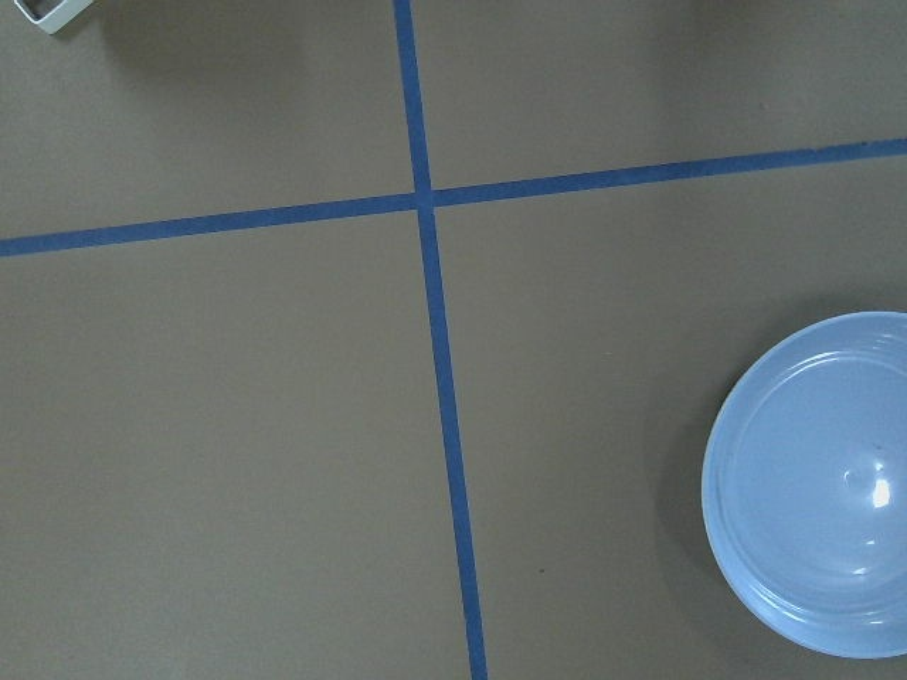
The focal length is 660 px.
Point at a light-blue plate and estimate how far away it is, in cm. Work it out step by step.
Pixel: (804, 471)
Edge pixels: (804, 330), (804, 645)
Span in the image = 645 - 330 = 315 px
Actual span ~ 18.5 cm
Distance from the camera = focal length * actual span / span in the image = 660 * 18.5 / 315 = 38.8 cm
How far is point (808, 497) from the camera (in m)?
0.400
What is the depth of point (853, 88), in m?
0.393
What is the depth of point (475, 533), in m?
0.399
